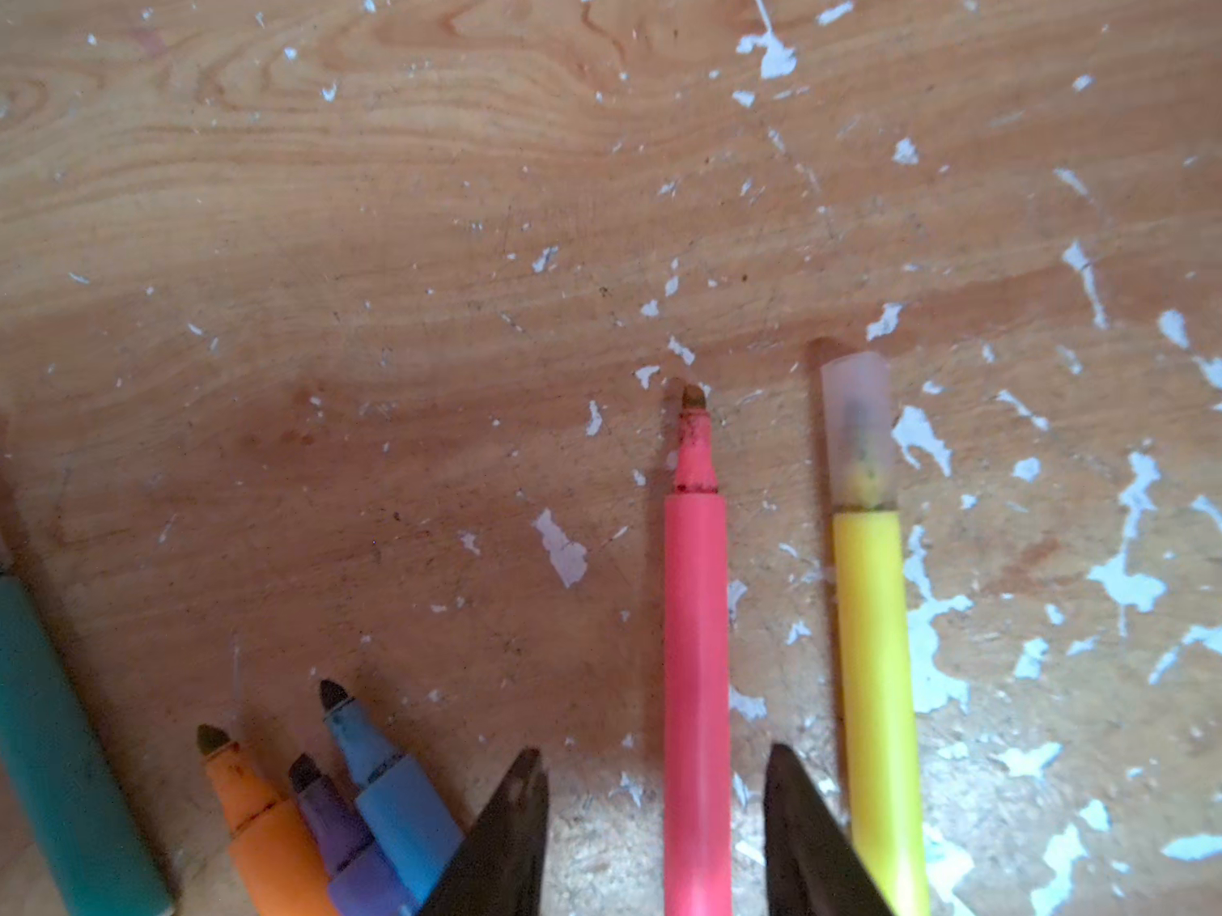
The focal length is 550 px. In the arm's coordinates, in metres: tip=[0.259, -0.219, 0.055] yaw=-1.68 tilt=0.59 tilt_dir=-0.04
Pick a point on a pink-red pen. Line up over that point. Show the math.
Pink-red pen: pixel (694, 673)
Going straight down, the gripper lands at: (647, 703)
Offset right in the image ≈ 0.011 m
Offset up in the image ≈ 0.009 m
Image right, in the arm's axes = (cos(yaw), sin(yaw)) = (cos(-1.68), sin(-1.68)) = (-0.109, -0.994)
Image up, in the arm's axes = (-sin(yaw), cos(yaw)) = (0.994, -0.109)
Move = offset right × image right + offset up × image up = 0.011 × (-0.109, -0.994) + 0.009 × (0.994, -0.109) = (0.008, -0.012) m
Target = tip + move = (0.259, -0.219) + (0.008, -0.012) = (0.267, -0.231) m
Length of the move = √(0.008² + (-0.012)²) = 0.014 m
Lined up already (within 0.02 m)? 0.014 < 0.02, so yes
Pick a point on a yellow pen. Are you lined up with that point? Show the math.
Yellow pen: pixel (872, 673)
Going straight down, the gripper lands at: (647, 703)
Offset right in the image ≈ 0.051 m
Offset up in the image ≈ 0.010 m
Image right, in the arm's axes = (cos(yaw), sin(yaw)) = (cos(-1.68), sin(-1.68)) = (-0.109, -0.994)
Image up, in the arm's axes = (-sin(yaw), cos(yaw)) = (0.994, -0.109)
Move = offset right × image right + offset up × image up = 0.051 × (-0.109, -0.994) + 0.010 × (0.994, -0.109) = (0.004, -0.052) m
Target = tip + move = (0.259, -0.219) + (0.004, -0.052) = (0.263, -0.271) m
Length of the move = √(0.004² + (-0.052)²) = 0.052 m
Lined up (within 0.02 m)? 0.052 ≥ 0.02, so no
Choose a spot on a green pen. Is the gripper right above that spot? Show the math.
Green pen: pixel (40, 740)
Going straight down, the gripper lands at: (647, 703)
Offset right in the image ≈ -0.152 m
Offset up in the image ≈ -0.007 m
Image right, in the arm's axes = (cos(yaw), sin(yaw)) = (cos(-1.68), sin(-1.68)) = (-0.109, -0.994)
Image up, in the arm's axes = (-sin(yaw), cos(yaw)) = (0.994, -0.109)
Move = offset right × image right + offset up × image up = -0.152 × (-0.109, -0.994) + (-0.007) × (0.994, -0.109) = (0.010, 0.152) m
Target = tip + move = (0.259, -0.219) + (0.010, 0.152) = (0.269, -0.067) m
Length of the move = √(0.010² + 0.152²) = 0.152 m
Lined up (within 0.02 m)? 0.152 ≥ 0.02, so no
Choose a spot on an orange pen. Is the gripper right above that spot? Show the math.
Orange pen: pixel (276, 858)
Going straight down, the gripper lands at: (647, 703)
Offset right in the image ≈ -0.089 m
Offset up in the image ≈ -0.031 m
Image right, in the arm's axes = (cos(yaw), sin(yaw)) = (cos(-1.68), sin(-1.68)) = (-0.109, -0.994)
Image up, in the arm's axes = (-sin(yaw), cos(yaw)) = (0.994, -0.109)
Move = offset right × image right + offset up × image up = -0.089 × (-0.109, -0.994) + (-0.031) × (0.994, -0.109) = (-0.021, 0.092) m
Target = tip + move = (0.259, -0.219) + (-0.021, 0.092) = (0.238, -0.127) m
Length of the move = √((-0.021)² + 0.092²) = 0.094 m
Lined up (within 0.02 m)? 0.094 ≥ 0.02, so no
